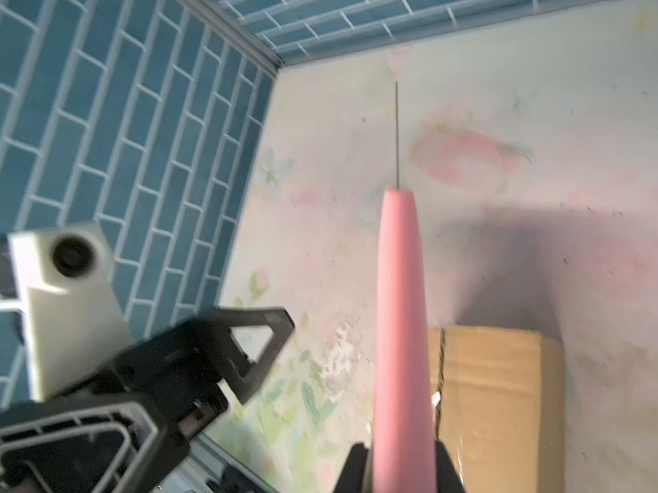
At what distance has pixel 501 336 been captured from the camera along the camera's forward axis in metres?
0.232

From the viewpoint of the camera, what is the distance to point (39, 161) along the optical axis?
1.993 ft

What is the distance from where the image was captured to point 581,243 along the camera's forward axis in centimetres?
34.7

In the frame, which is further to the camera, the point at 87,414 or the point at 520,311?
the point at 520,311

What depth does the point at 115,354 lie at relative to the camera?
0.666ft

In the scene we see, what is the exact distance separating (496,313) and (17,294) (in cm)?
40.4

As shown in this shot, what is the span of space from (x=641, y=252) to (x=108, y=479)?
0.443 metres

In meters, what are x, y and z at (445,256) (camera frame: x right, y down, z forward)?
(0.160, 0.014, 0.453)

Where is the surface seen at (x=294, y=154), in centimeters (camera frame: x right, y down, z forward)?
(-5.8, -16.4, 70.6)

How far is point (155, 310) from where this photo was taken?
0.744 meters

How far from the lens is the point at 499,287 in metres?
0.397

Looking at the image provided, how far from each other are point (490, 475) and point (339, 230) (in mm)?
418

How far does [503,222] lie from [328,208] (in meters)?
0.300

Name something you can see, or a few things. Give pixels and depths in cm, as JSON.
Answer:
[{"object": "pink knife", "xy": [399, 313], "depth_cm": 8.0}]

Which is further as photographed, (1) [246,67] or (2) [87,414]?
(1) [246,67]

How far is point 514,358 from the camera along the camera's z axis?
0.735 feet

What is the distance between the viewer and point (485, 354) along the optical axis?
0.772 feet

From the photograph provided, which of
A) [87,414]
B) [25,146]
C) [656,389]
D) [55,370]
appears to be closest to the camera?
[87,414]
